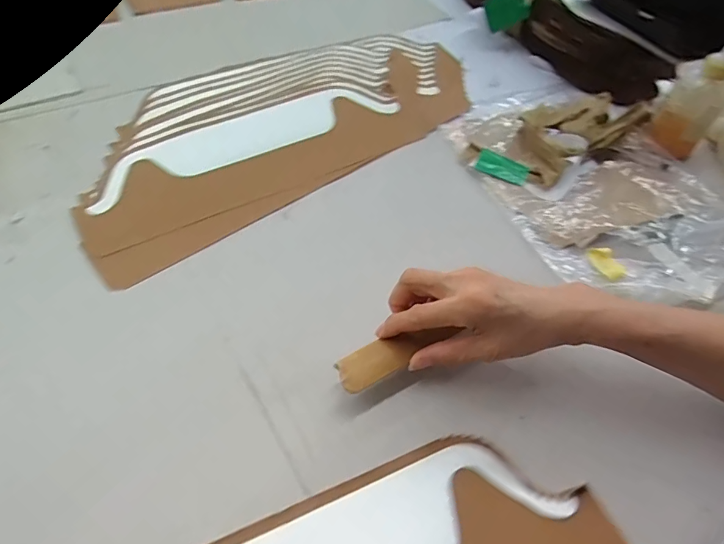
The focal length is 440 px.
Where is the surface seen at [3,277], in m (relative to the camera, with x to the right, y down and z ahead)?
(-0.328, 0.005, 0.402)

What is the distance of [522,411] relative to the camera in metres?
0.35

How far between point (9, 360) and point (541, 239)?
49.9 centimetres

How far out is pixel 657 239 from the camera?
1.529 ft

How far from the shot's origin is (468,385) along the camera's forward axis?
0.36m

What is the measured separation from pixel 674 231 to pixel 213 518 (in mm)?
516

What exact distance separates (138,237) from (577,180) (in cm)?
48.7

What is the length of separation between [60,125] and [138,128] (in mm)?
89

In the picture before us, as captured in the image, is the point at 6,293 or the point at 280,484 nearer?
the point at 280,484

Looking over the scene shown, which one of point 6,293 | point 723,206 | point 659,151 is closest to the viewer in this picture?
point 6,293

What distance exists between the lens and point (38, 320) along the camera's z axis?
1.249ft

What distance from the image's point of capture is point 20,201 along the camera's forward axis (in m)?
0.46

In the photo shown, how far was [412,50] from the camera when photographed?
68.7 cm

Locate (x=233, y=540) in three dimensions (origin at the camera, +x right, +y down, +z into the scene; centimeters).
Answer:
(-8.4, 17.6, 28.8)

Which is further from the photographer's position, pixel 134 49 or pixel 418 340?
pixel 134 49

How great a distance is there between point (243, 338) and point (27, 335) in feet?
0.60

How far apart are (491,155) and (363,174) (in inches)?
6.22

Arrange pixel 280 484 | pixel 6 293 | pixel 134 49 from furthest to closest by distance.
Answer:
pixel 134 49
pixel 6 293
pixel 280 484

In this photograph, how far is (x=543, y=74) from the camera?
0.67 meters

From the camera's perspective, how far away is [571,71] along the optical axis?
0.65m

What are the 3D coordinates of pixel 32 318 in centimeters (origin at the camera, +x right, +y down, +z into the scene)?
(-28.6, 4.1, 38.0)

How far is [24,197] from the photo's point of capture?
18.29 inches

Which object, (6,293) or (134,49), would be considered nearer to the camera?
(6,293)
